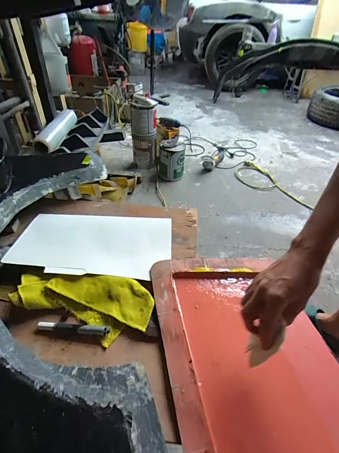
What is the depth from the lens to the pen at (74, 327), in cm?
49.1
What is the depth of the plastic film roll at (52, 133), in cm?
131.1
